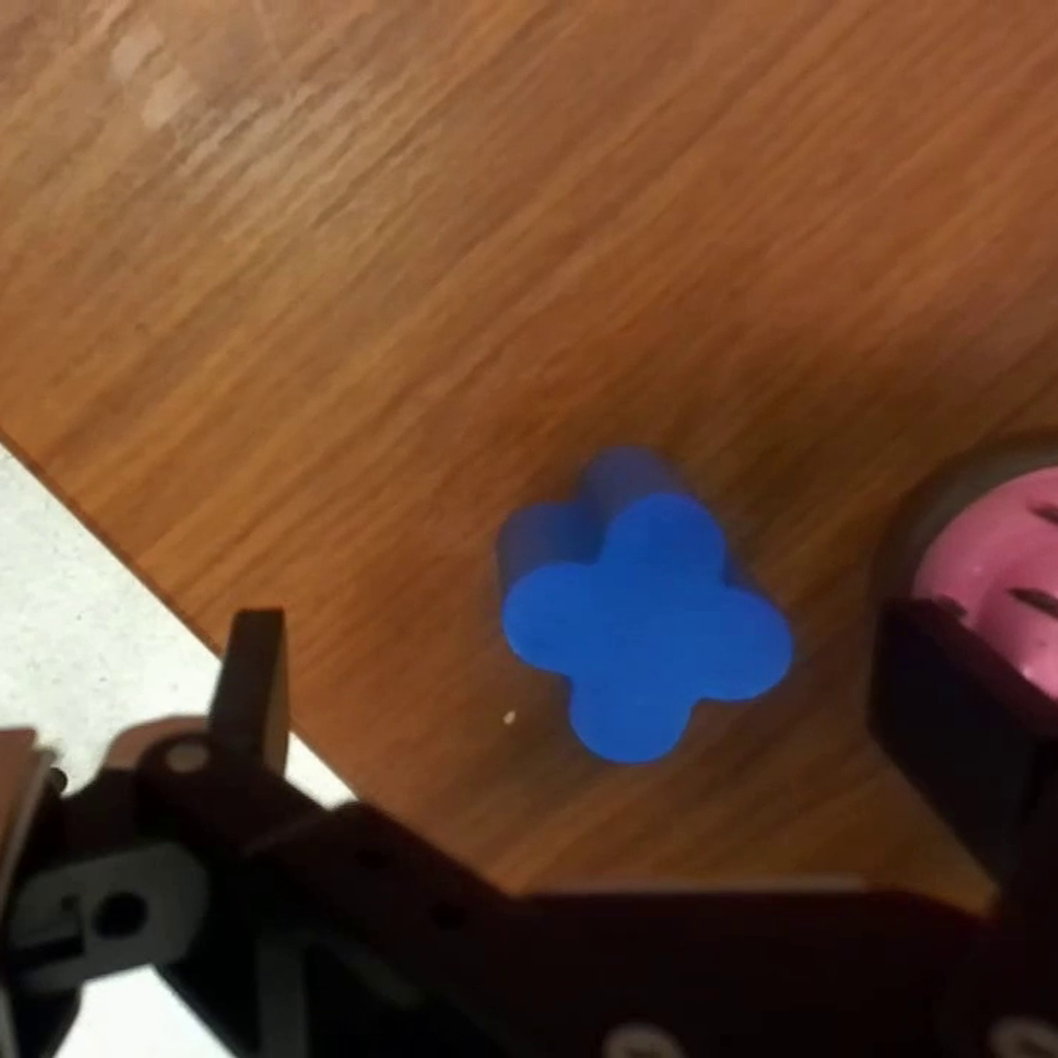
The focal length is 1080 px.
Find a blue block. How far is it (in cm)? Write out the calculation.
Pixel: (635, 612)
Edge pixels: (545, 670), (725, 543)
Span in the image = sqrt((725 - 545)**2 + (670 - 543)**2) = 220 px
True span ~ 3.2 cm
Distance from the camera = focal length * true span / span in the image = 1080 * 3.2 / 220 = 15.7 cm
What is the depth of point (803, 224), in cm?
18.1
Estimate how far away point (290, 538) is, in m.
0.20
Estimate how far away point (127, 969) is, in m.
0.12
